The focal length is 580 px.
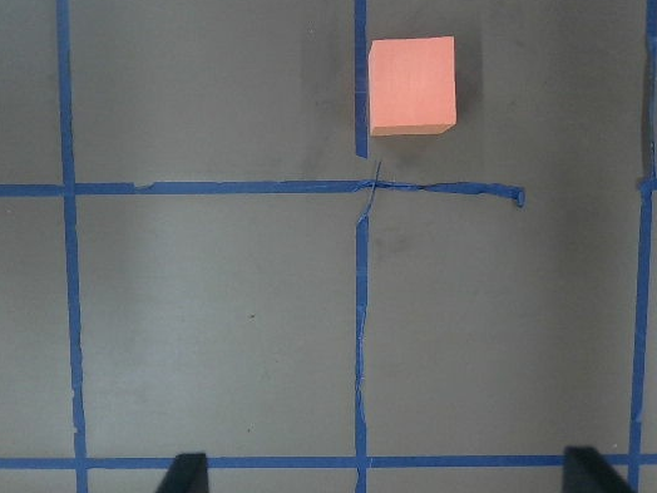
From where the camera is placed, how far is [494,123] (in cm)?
47.7

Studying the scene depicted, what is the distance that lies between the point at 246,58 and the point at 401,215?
180mm

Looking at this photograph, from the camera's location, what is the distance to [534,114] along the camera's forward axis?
47.5 cm

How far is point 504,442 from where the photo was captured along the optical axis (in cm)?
49.8

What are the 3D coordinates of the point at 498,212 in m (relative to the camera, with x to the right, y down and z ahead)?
(0.141, -0.028, 0.482)

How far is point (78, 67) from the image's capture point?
0.479 metres

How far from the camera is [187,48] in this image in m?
0.476

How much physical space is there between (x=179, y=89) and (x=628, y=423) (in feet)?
1.550

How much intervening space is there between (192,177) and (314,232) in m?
0.110

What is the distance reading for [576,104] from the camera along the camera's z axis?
18.67 inches

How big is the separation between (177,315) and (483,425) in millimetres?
278

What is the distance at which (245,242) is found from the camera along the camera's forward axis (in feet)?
1.601

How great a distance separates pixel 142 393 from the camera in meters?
0.500

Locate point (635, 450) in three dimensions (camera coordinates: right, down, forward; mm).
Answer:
(265, 177, 496)

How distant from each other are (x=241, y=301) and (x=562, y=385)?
0.283m

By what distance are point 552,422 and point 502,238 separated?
16.5cm

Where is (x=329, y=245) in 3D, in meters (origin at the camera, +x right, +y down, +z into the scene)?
(0.001, -0.001, 0.487)

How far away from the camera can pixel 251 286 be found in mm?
491
